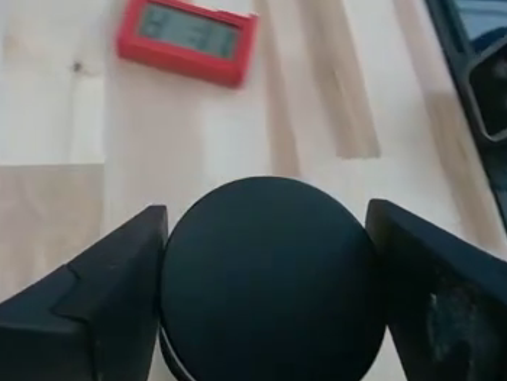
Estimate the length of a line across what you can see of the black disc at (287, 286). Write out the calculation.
Real size ≈ 4.3 cm
Endpoints: (161, 286), (380, 286)
Apparent size = 380 − 161 = 219 px
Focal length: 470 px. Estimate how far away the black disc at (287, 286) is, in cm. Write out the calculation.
Depth = focal length × real size ÷ apparent size = 470 × 4.3 ÷ 219 = 9.2 cm
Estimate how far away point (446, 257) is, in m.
0.076
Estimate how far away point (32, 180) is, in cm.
19.4
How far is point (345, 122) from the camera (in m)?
0.234
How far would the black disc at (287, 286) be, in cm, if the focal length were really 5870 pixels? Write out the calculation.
Depth = focal length × real size ÷ apparent size = 5870 × 4.3 ÷ 219 = 115.3 cm
